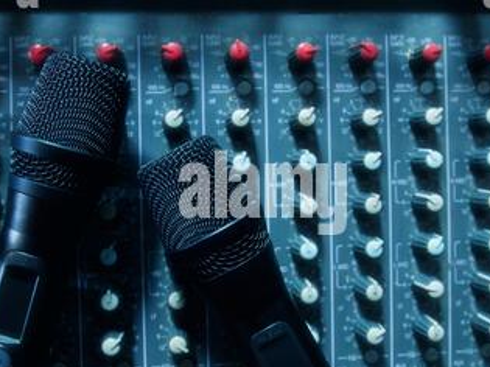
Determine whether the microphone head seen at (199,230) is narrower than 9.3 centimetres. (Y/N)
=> Y
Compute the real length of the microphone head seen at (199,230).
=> Approximately 6.1 centimetres
